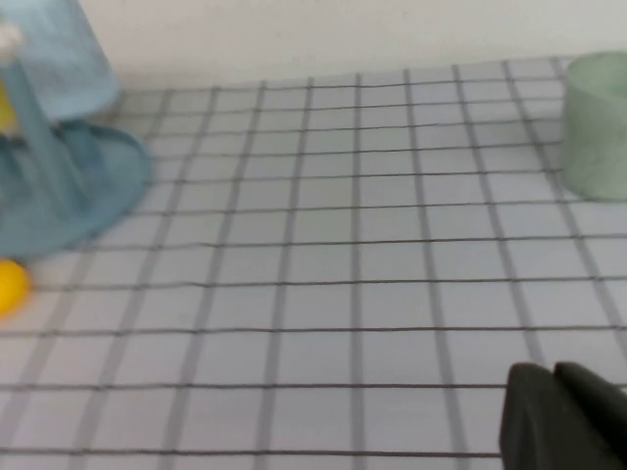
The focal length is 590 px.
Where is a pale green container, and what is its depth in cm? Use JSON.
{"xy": [596, 125], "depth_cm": 36.2}
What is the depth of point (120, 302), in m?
0.363
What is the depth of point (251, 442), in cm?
28.6
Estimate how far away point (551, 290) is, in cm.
34.0
